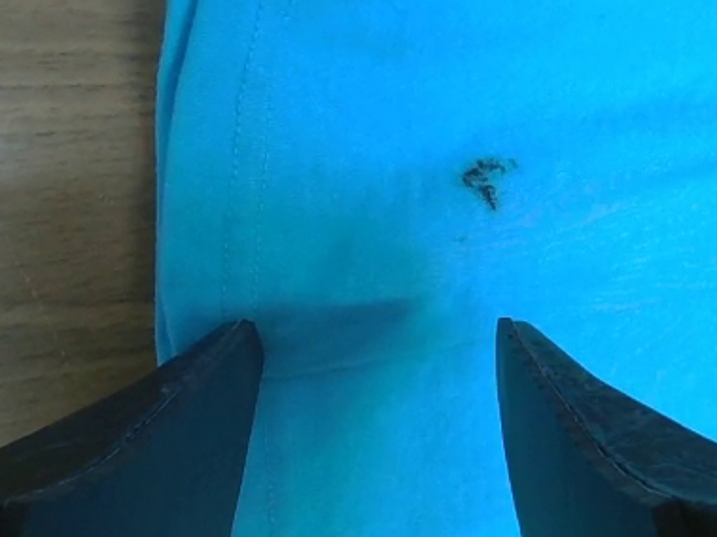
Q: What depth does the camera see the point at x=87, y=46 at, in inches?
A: That's 5.3 inches.
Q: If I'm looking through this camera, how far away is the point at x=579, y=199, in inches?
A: About 6.9 inches from the camera.
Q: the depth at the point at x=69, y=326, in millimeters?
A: The depth is 144 millimeters.
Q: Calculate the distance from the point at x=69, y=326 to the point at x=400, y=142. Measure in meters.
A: Roughly 0.075 meters.
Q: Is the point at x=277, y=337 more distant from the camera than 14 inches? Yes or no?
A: No.
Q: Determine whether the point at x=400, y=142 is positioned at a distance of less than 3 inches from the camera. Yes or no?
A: No.
